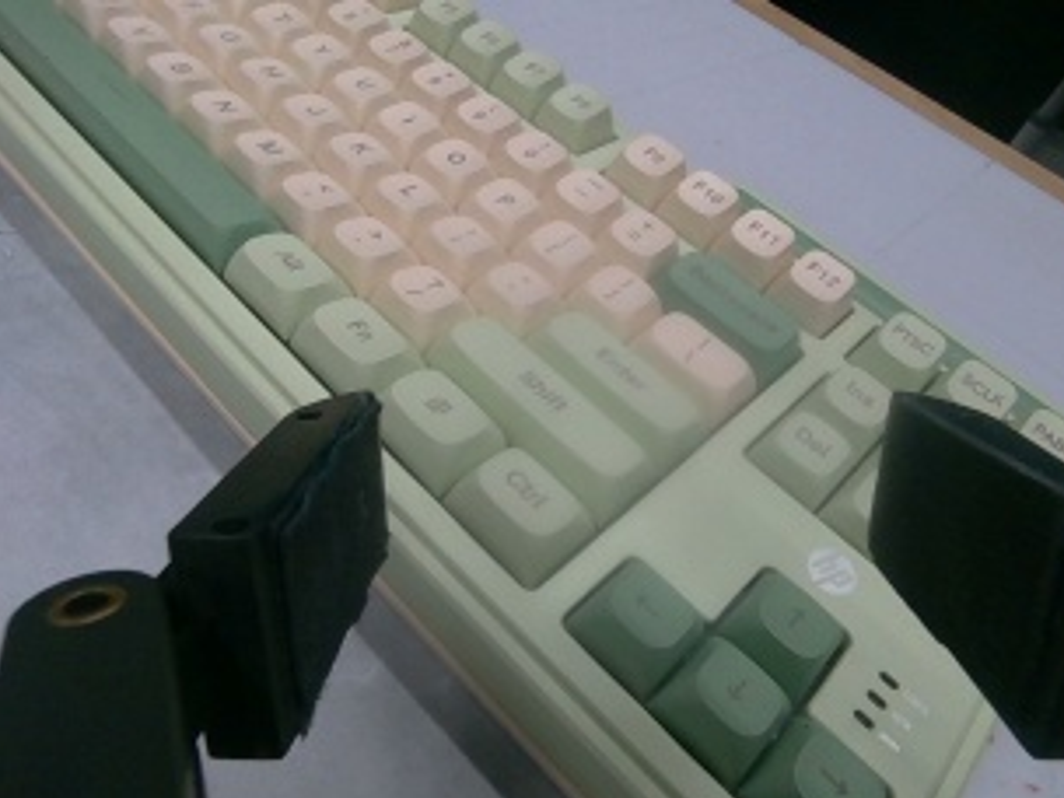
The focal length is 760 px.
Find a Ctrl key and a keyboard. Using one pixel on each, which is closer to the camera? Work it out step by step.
Ctrl key: pixel (516, 509), depth ≈ 13.3 cm
Keyboard: pixel (376, 211), depth ≈ 17.9 cm
Comparison: 13.3 < 17.9
Closer to the camera: Ctrl key
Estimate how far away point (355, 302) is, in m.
0.154
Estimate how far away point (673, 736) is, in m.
0.121
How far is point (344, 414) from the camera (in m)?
0.089
